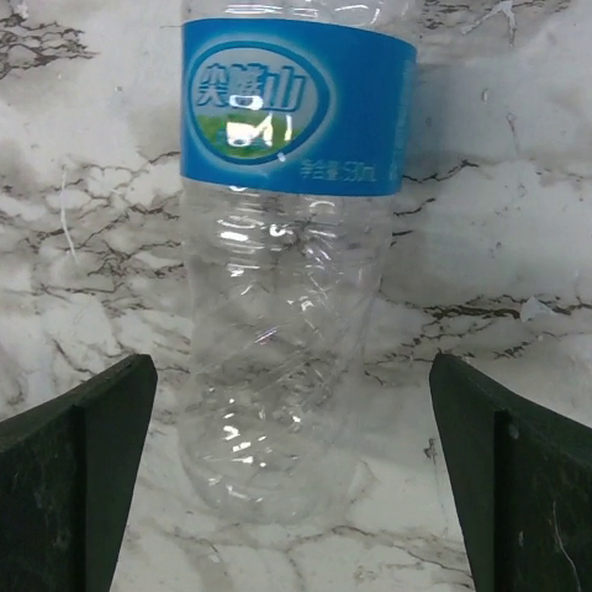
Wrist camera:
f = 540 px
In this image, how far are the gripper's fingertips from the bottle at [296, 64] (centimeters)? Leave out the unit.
7.8

